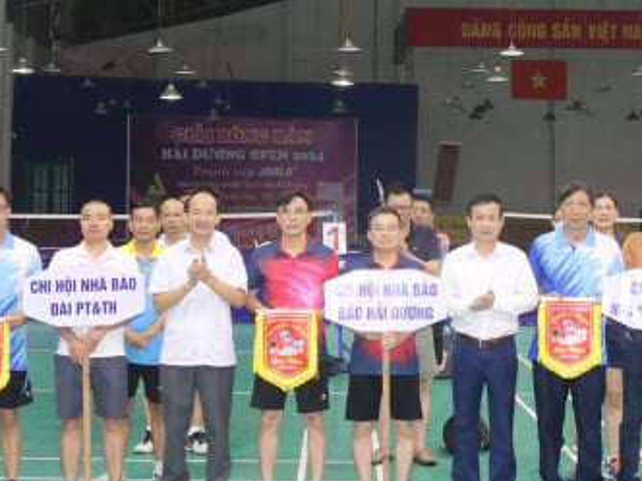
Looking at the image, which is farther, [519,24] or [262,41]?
[262,41]

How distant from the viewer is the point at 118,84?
97.1 feet

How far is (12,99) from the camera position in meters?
28.8

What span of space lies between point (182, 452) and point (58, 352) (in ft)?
3.23

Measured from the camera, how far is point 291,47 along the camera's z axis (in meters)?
32.7

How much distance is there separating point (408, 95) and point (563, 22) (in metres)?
5.39

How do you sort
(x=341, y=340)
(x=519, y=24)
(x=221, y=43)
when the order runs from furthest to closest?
1. (x=221, y=43)
2. (x=519, y=24)
3. (x=341, y=340)

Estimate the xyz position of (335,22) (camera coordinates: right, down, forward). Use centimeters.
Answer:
(39, -595, 3259)

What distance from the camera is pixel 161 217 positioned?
8998 millimetres

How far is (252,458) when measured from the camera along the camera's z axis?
30.5ft

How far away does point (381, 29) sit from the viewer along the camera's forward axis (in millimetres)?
32328

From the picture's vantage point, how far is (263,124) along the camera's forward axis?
29832 millimetres

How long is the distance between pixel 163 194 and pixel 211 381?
2289 centimetres

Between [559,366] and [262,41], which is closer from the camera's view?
[559,366]

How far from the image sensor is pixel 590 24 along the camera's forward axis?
25877mm

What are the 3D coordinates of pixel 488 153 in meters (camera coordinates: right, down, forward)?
(4.59, -2.39, 32.65)

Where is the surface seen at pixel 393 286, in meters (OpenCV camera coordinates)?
(0.42, 0.27, 6.93)

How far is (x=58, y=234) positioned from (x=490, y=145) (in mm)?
13580

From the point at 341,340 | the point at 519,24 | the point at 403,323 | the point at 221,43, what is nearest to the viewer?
the point at 403,323

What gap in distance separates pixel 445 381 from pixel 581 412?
679 cm

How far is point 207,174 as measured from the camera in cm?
2976

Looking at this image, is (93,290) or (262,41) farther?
(262,41)

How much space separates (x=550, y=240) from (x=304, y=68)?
25.7m
